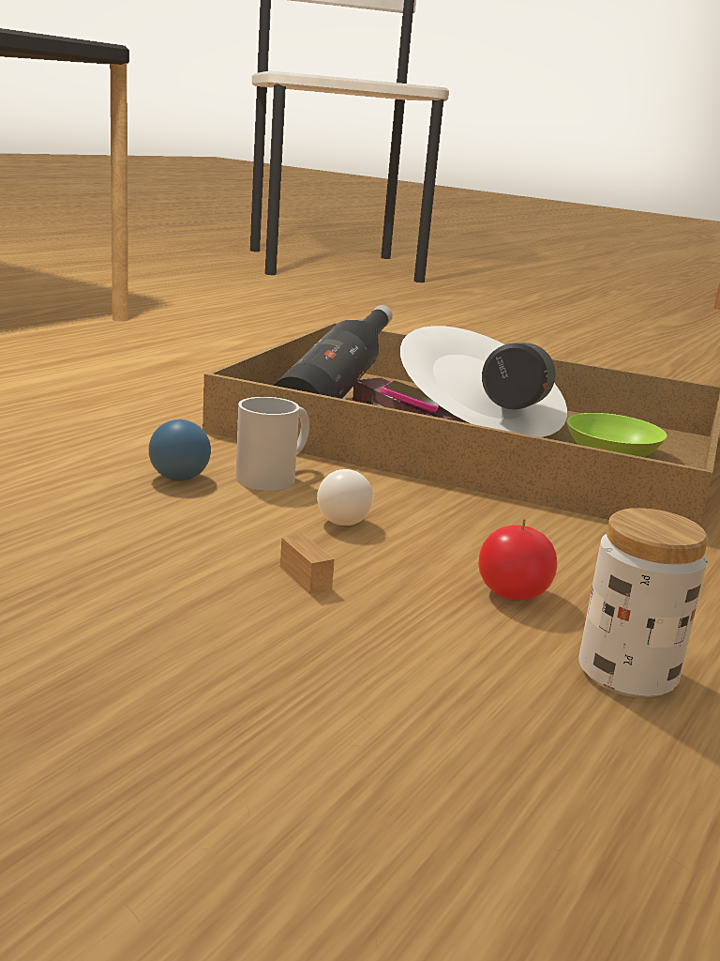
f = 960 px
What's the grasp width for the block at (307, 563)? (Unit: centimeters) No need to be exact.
4 centimetres
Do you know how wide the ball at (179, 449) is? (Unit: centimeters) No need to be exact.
6 centimetres
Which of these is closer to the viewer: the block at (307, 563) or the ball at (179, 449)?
the block
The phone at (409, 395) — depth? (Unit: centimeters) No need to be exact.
118 centimetres
